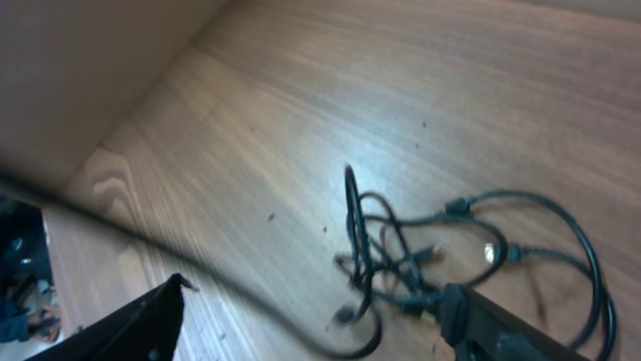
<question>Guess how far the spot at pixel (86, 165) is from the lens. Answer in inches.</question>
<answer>about 28.6 in</answer>
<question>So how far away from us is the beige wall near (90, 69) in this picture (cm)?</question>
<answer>about 65.5 cm</answer>
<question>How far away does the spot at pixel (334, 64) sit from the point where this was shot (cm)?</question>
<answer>about 50.1 cm</answer>
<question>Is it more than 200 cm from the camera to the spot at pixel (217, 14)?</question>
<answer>nope</answer>
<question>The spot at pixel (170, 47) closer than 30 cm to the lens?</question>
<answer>nope</answer>
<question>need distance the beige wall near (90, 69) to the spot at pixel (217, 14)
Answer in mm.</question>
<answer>about 296 mm</answer>
